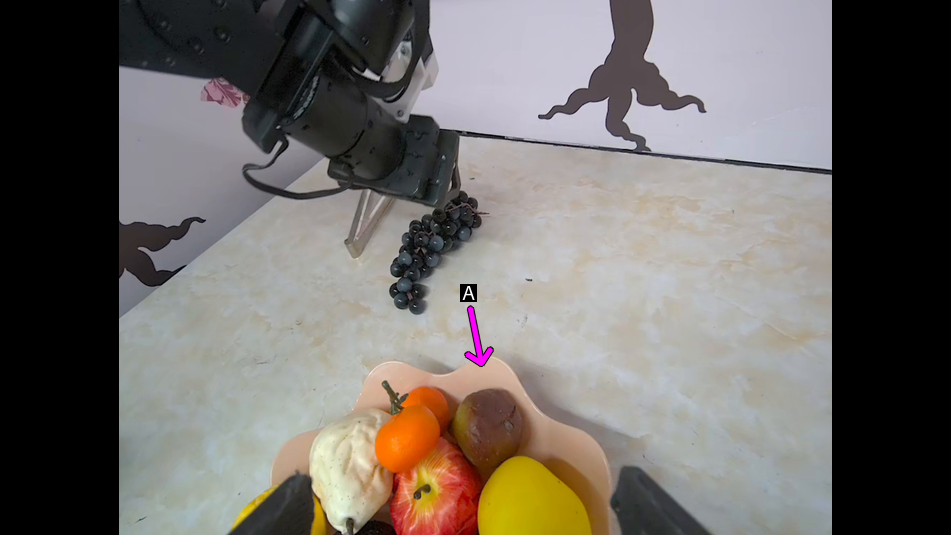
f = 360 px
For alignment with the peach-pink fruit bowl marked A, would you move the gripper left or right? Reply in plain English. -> Looks like right.
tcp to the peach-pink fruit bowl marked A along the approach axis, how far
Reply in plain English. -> 17.3 cm ahead.
